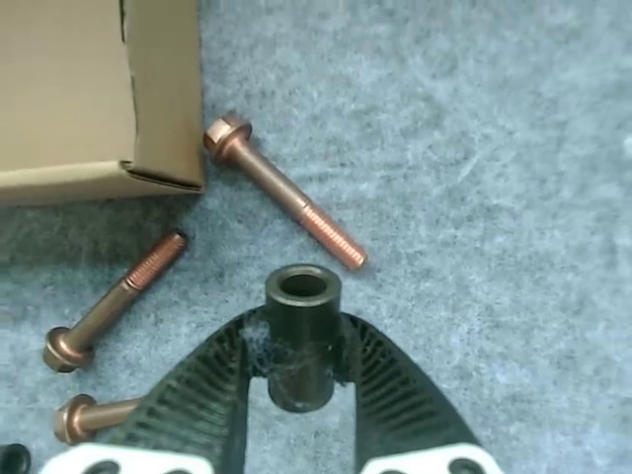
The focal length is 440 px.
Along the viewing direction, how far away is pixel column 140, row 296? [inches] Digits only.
7.3
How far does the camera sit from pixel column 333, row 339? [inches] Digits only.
4.1
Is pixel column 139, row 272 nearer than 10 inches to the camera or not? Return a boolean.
True
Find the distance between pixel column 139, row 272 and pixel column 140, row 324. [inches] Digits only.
1.0
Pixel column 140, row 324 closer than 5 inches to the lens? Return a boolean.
False
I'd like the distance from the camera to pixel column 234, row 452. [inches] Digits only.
3.1
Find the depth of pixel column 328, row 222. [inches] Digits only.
6.4
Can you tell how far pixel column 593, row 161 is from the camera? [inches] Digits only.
6.0
